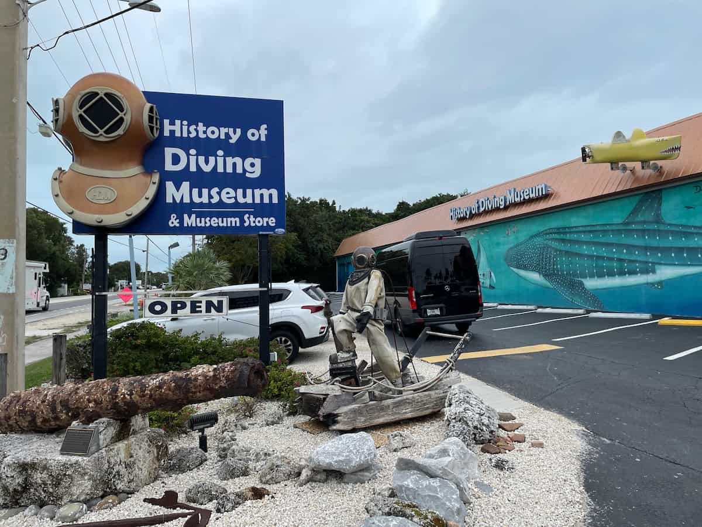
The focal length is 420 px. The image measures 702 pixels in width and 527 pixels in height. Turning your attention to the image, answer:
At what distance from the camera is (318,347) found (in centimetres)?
1045

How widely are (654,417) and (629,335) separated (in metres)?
5.75

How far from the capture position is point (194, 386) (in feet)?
10.4

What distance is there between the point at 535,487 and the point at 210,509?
231 cm

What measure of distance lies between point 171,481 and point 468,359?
18.9 ft

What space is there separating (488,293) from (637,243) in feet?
25.1

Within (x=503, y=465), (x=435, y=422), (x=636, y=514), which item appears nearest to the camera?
(x=636, y=514)

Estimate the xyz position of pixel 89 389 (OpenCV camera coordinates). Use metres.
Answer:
(-2.00, 0.96, 3.22)

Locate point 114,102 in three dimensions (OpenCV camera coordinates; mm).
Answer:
(-2675, -1820, 4777)

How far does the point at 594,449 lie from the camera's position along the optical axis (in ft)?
12.3

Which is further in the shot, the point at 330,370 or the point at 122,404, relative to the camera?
the point at 330,370

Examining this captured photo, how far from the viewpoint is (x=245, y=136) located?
5.84m

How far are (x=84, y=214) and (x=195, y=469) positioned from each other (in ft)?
10.3

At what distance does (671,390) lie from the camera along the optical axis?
5320 millimetres

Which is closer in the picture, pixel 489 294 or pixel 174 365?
pixel 174 365

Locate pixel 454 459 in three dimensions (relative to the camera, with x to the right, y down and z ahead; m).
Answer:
(0.76, 1.45, 3.12)

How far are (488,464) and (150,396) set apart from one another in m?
2.72

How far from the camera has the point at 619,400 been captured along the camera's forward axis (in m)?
5.03

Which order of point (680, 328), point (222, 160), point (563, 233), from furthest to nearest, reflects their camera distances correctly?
point (563, 233)
point (680, 328)
point (222, 160)

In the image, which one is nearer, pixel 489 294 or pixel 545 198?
pixel 545 198

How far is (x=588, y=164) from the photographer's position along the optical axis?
13.3 m

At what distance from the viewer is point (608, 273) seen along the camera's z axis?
13.2 m

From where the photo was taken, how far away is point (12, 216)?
4984 mm
